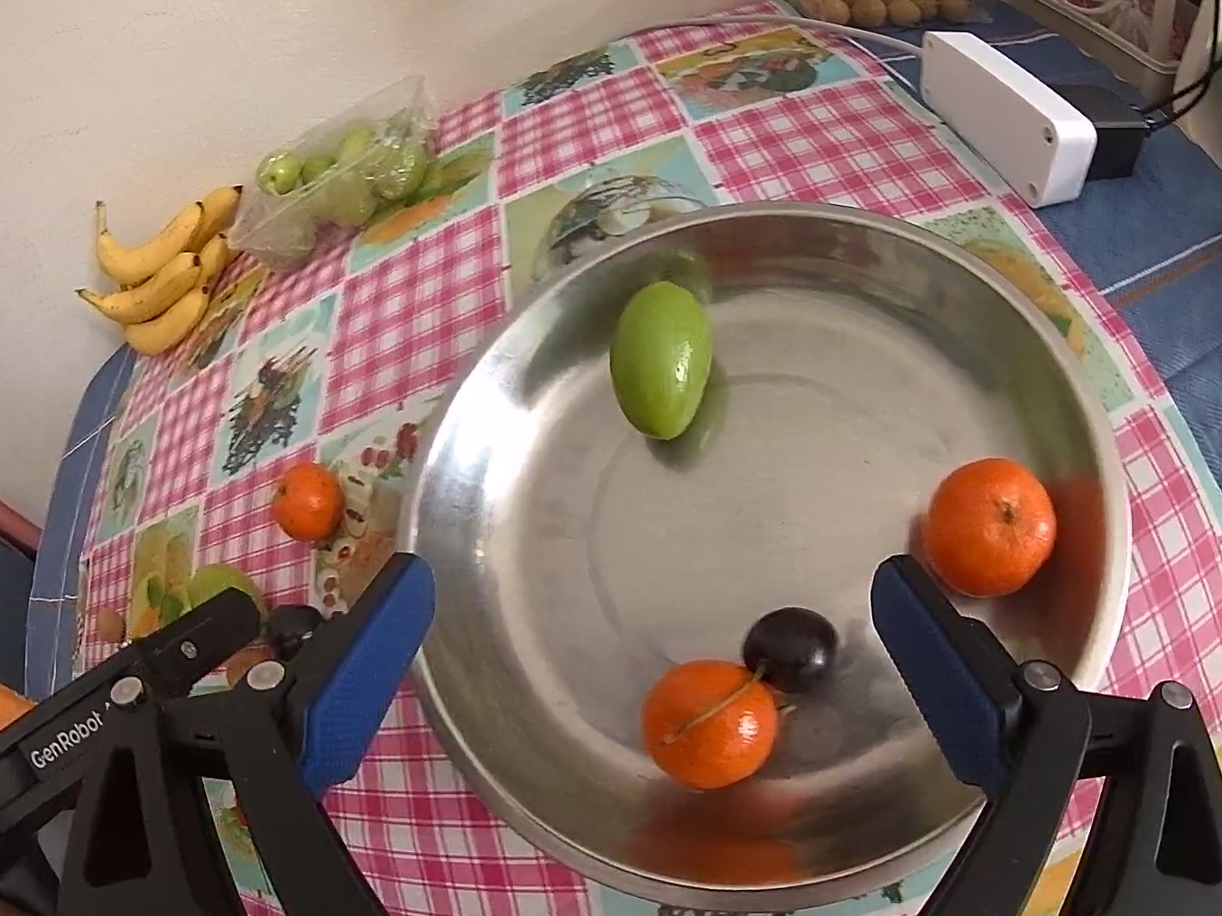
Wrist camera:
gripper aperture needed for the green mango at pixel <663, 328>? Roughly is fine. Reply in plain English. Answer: To fit around the green mango at pixel <663, 328>, the fingers should spread 3 cm.
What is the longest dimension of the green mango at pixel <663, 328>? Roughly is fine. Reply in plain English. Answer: In real life, the green mango at pixel <663, 328> is about 5 cm long.
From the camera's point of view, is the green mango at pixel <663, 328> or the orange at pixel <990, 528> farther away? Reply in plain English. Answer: Depth comparison of the orange at pixel <990, 528> and the green mango at pixel <663, 328>: the farther is the green mango.
